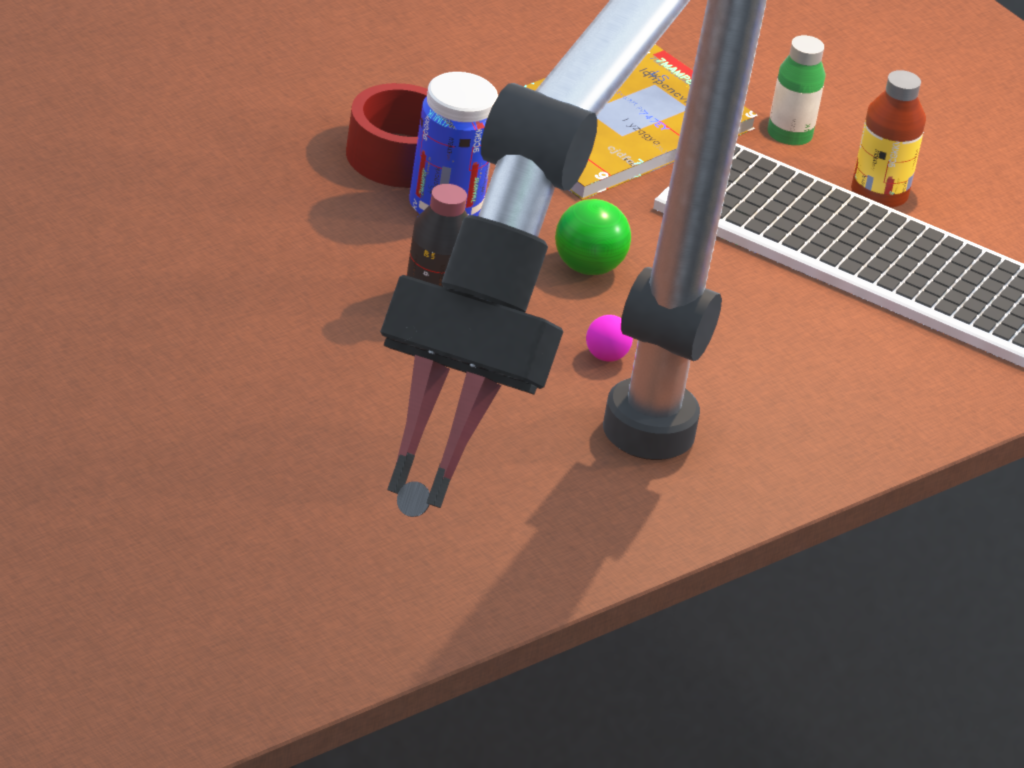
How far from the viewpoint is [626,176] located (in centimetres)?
405.9

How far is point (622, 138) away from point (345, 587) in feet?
2.310

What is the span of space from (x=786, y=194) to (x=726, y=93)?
0.514 metres

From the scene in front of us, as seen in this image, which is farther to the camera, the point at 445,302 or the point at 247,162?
the point at 247,162

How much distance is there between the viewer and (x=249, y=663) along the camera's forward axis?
3.458m

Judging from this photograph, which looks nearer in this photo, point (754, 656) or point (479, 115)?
point (479, 115)

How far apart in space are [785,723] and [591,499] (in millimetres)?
995

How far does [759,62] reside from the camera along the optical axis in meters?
4.254

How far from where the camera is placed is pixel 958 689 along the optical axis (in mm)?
4698

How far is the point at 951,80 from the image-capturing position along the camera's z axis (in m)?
4.274

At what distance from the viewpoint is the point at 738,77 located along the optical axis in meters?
3.539

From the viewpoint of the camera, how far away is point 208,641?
3473mm

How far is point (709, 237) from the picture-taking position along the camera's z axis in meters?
3.626

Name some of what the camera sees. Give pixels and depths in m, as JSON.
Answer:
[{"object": "keyboard", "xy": [874, 253], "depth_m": 3.995}]

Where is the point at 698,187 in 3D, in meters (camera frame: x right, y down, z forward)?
(0.150, -0.158, 3.593)

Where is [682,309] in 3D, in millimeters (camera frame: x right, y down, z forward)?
(139, -61, 3655)

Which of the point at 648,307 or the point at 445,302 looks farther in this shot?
the point at 648,307

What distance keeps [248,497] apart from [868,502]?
0.522 metres
